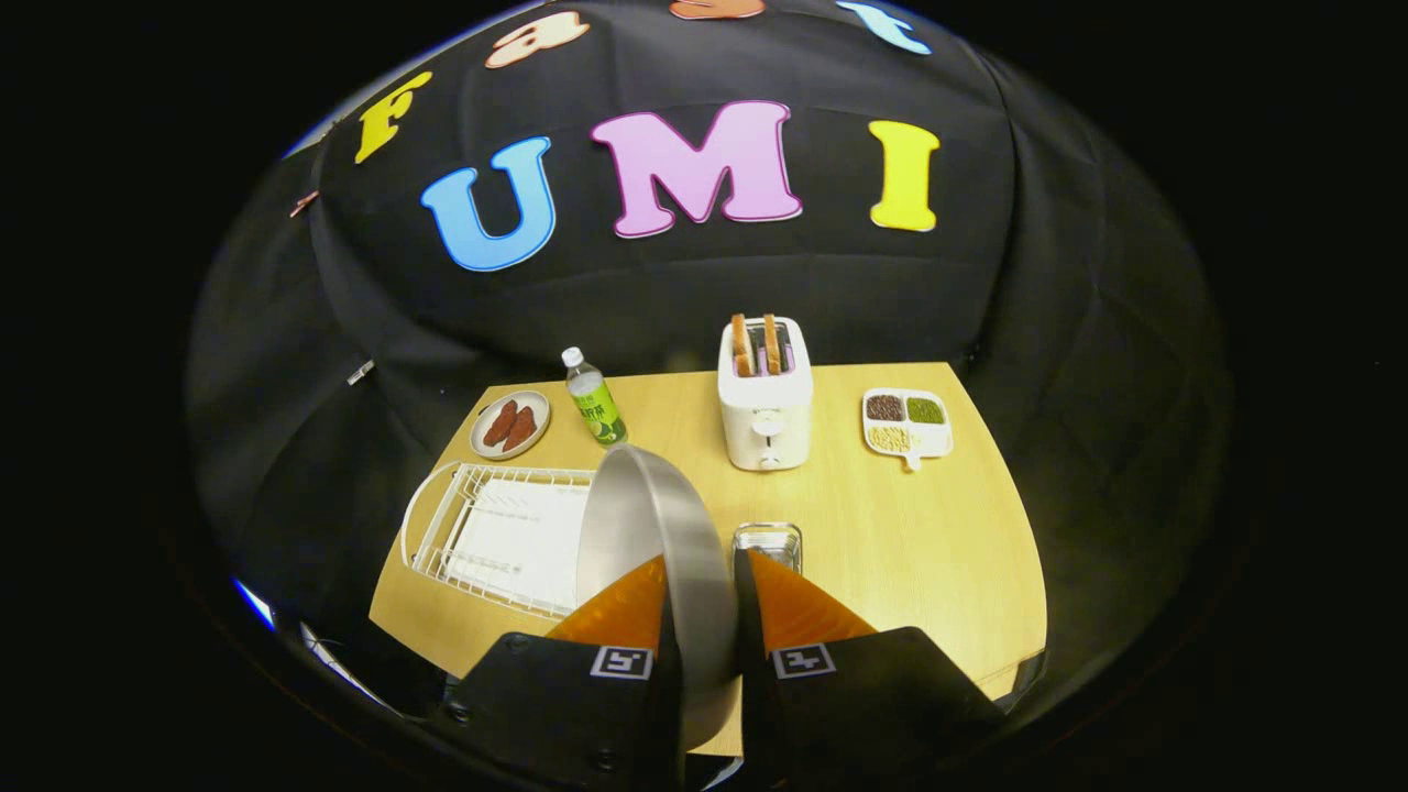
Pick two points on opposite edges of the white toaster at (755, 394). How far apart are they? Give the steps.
Real size ≈ 11.0 cm
Opposite edges: (719, 397), (812, 390)
Size in the image = √((812 − 719)² + (397 − 390)²) = 93 px
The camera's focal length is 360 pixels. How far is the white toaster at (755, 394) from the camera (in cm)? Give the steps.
Distance from the camera = focal length × real size ÷ size in the image = 360 × 11.0 ÷ 93 = 42.6 cm
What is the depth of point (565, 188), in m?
0.486
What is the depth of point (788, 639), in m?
0.074
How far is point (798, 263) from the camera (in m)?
0.620
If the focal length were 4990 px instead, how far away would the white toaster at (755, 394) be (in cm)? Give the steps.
Distance from the camera = focal length × real size ÷ size in the image = 4990 × 11.0 ÷ 93 = 590.2 cm
